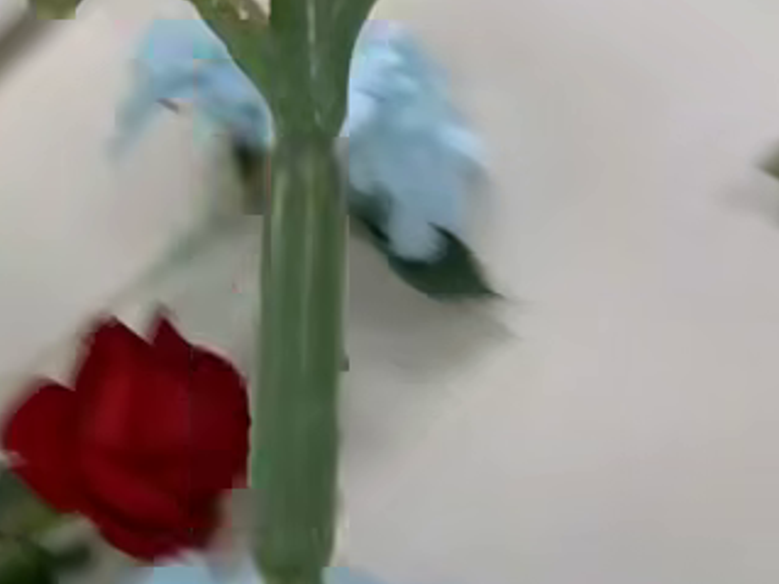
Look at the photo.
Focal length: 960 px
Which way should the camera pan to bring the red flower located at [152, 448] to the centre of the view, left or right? Left.
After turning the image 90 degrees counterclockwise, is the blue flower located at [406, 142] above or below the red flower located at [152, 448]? Above.
